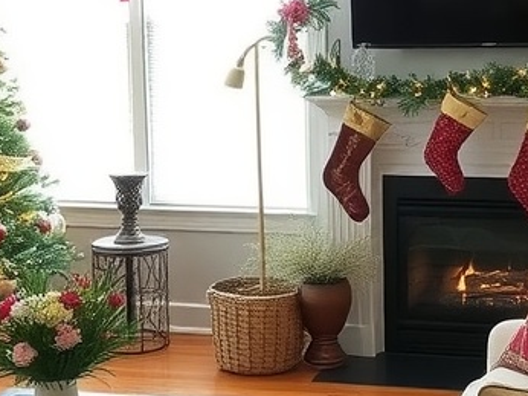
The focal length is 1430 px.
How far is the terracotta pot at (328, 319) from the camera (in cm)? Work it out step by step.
Opposite edges: (324, 283), (332, 368)
Real size ≈ 36.9 cm
Size in pixels = √((332 - 324)² + (368 - 283)²) = 85 px
Depth = focal length · real size / size in pixels = 1430 · 36.9 / 85 = 620.8 cm
